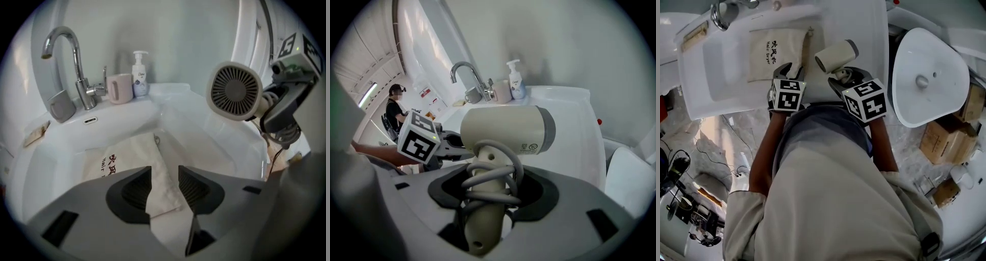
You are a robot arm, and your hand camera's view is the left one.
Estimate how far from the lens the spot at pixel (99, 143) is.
24.9 cm.
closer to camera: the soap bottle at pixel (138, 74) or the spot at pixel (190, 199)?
The spot at pixel (190, 199).
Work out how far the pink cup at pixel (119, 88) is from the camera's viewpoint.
20.2 cm.
